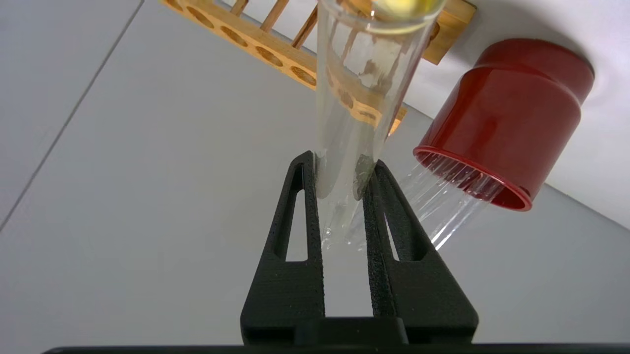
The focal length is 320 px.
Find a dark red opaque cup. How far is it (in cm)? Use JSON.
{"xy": [507, 123], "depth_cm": 18.1}
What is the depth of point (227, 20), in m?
0.21
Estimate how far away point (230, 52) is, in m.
0.43
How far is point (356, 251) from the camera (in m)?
0.42
